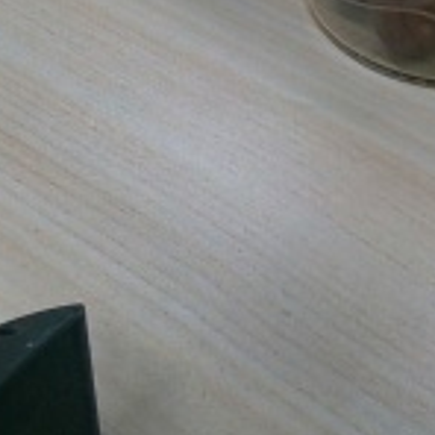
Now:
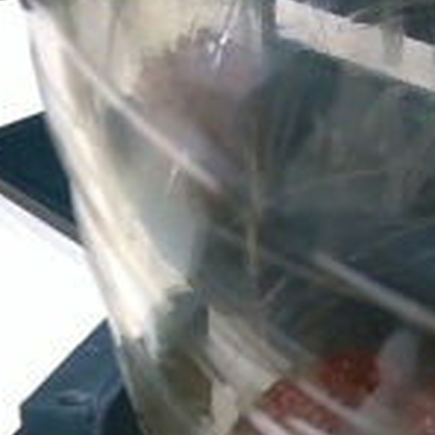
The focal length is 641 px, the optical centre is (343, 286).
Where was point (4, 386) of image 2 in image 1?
out of view
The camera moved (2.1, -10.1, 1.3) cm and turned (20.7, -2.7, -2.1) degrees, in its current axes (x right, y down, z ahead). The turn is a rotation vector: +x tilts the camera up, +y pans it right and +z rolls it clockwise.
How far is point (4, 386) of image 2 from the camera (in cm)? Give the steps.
Same point in image 1: out of view, so can't triangulate
Depth by eye ≈ 20.9 cm
